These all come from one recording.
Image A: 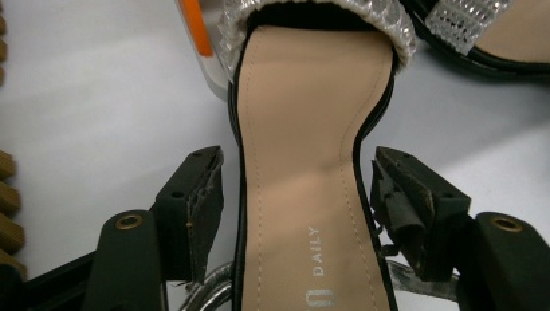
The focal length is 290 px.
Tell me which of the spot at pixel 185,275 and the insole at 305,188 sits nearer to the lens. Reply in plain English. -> Between the spot at pixel 185,275 and the insole at 305,188, the one closer to the camera is the spot at pixel 185,275.
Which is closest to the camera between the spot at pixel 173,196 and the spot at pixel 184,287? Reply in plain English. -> The spot at pixel 173,196 and the spot at pixel 184,287 differ in depth, and the closer of them is the spot at pixel 173,196.
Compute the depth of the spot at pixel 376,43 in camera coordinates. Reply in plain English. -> The distance between the lens and the spot at pixel 376,43 is 15.5 cm.
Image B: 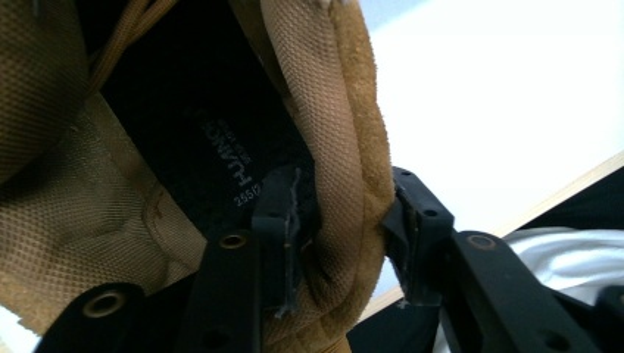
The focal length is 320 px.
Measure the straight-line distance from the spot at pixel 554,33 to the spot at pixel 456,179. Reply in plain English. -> The Euclidean distance from the spot at pixel 554,33 to the spot at pixel 456,179 measures 11.9 cm.
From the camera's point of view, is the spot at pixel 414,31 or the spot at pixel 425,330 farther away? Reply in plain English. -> Between the spot at pixel 425,330 and the spot at pixel 414,31, the object deeper in the scene is the spot at pixel 425,330.
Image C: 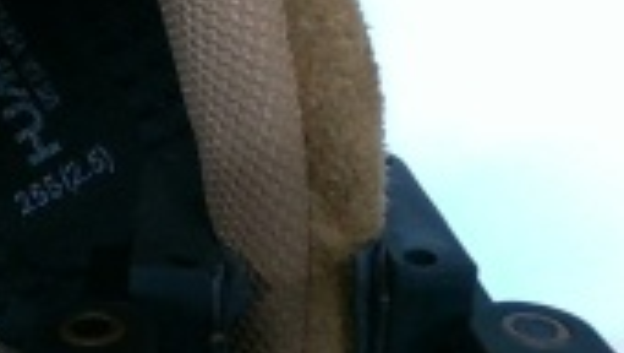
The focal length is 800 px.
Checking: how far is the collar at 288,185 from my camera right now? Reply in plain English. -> The camera sees the collar at 288,185 at a depth of 8.3 cm.
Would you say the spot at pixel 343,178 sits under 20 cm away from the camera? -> Yes.
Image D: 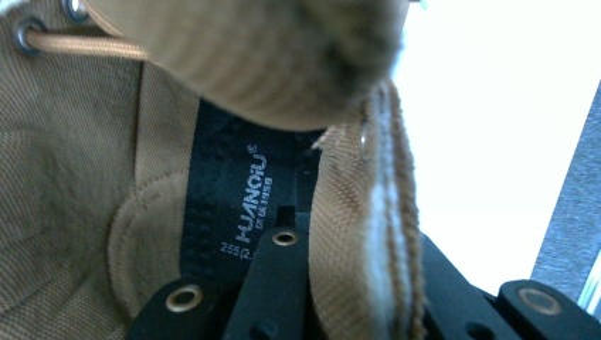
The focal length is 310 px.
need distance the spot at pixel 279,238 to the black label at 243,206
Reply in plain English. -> The Euclidean distance from the spot at pixel 279,238 to the black label at 243,206 measures 5.7 cm.
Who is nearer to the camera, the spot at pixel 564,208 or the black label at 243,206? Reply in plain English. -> Checking the spot at pixel 564,208 against the black label at 243,206, the one with less depth is the black label at 243,206.
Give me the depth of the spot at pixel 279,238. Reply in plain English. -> Measured from the camera, the spot at pixel 279,238 is 8.1 cm away.
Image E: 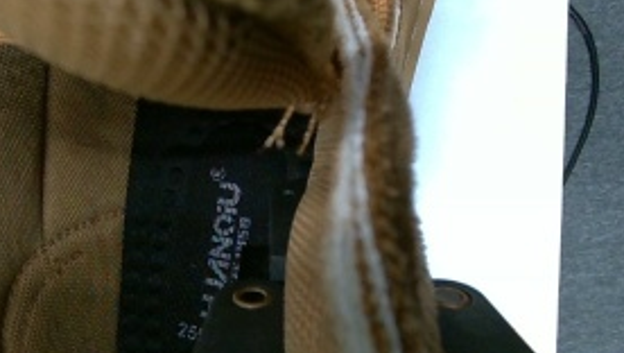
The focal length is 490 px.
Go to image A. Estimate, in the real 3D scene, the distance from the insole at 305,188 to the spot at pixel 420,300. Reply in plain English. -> Straight-line distance, the insole at 305,188 to the spot at pixel 420,300: 8.7 cm.
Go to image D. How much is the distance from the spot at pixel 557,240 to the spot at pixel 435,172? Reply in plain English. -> The actual distance between the spot at pixel 557,240 and the spot at pixel 435,172 is close to 8.8 cm.
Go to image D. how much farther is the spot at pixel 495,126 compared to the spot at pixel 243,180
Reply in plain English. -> From the viewpoint, the spot at pixel 495,126 is farther than the spot at pixel 243,180 by approximately 4.8 cm.
